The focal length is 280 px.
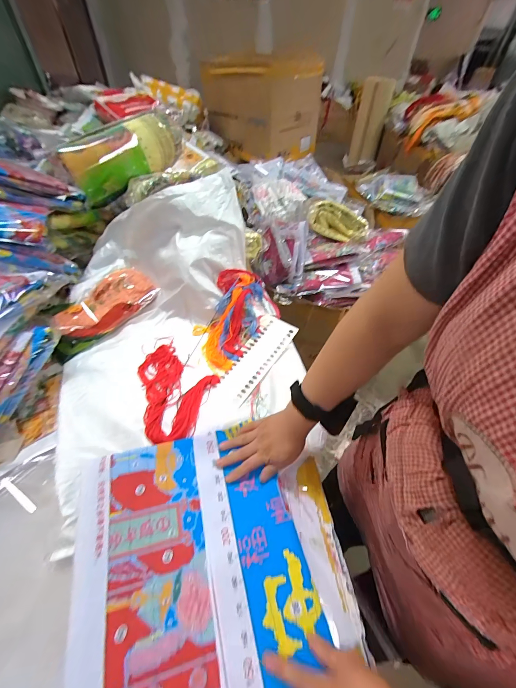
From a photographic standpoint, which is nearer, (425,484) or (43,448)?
(425,484)

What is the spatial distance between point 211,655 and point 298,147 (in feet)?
7.870

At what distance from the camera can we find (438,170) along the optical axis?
214.4 cm

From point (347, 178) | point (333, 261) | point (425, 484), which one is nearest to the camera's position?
point (425, 484)

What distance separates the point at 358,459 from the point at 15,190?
85.0 cm

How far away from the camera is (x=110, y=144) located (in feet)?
2.203

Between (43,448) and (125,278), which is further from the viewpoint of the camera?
(125,278)

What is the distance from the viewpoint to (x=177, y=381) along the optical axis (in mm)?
601

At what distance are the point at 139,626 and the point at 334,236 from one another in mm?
1299

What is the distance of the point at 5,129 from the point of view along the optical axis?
115.2cm

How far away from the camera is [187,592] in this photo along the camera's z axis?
1.258 ft

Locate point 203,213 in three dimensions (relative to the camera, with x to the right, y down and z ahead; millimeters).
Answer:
(-130, -308, 665)

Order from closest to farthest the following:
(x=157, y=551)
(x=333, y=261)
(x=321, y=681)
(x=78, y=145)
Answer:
(x=321, y=681) → (x=157, y=551) → (x=78, y=145) → (x=333, y=261)

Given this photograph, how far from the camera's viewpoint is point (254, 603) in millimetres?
374

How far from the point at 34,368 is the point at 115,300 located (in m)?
0.220

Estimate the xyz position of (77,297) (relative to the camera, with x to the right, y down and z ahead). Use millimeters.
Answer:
(-444, -114, 690)

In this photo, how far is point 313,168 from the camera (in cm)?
189.1

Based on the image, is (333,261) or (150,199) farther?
(333,261)

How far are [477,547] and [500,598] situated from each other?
0.034 metres

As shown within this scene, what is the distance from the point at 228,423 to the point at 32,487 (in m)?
0.321

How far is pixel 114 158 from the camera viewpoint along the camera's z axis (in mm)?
678

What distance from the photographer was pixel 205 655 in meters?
0.347

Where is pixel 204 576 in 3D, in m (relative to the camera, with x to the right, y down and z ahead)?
(-0.075, 0.326, 0.394)
